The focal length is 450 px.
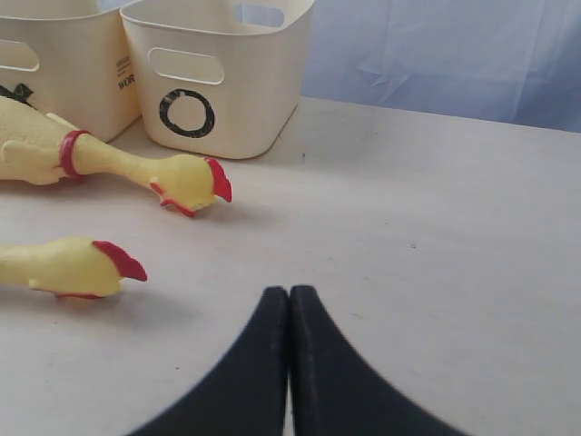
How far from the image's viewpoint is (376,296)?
1.178 ft

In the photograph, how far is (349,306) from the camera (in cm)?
34.9

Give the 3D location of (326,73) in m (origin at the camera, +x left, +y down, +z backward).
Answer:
(-0.065, -0.223, -0.794)

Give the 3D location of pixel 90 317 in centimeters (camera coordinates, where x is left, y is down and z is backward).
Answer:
(14.4, 8.6, -32.7)

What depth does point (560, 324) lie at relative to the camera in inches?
13.69

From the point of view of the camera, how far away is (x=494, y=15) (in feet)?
2.23

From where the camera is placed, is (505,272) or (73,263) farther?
(505,272)

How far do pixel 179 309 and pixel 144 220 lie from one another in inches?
4.53

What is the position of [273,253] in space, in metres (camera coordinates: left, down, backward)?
(0.014, 0.048, -0.392)

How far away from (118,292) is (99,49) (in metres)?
0.26

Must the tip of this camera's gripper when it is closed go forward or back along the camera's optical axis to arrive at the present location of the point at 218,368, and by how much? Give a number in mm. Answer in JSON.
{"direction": "back", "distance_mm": 41}

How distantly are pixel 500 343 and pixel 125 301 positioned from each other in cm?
27.9

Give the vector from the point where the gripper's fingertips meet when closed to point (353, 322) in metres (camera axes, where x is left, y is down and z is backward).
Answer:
(-0.048, 0.061, -0.217)

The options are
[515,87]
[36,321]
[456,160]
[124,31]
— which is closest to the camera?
[36,321]

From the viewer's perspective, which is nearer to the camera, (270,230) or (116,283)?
(116,283)

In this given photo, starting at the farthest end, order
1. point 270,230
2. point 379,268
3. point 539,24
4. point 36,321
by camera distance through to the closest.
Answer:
point 539,24
point 270,230
point 379,268
point 36,321

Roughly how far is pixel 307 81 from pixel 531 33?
1.179 feet

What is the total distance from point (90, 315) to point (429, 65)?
637 mm

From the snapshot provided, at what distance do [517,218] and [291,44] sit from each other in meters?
0.30

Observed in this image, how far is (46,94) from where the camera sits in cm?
46.2

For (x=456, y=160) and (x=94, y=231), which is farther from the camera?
(x=456, y=160)

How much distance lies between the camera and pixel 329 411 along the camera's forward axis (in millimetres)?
64

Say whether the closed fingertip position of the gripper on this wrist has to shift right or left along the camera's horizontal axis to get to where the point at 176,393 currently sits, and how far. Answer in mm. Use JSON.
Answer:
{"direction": "left", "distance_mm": 71}

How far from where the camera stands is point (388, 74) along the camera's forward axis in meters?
0.77

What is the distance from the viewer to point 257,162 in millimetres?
517

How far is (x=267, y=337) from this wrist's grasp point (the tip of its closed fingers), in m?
0.03

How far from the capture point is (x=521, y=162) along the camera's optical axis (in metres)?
0.56
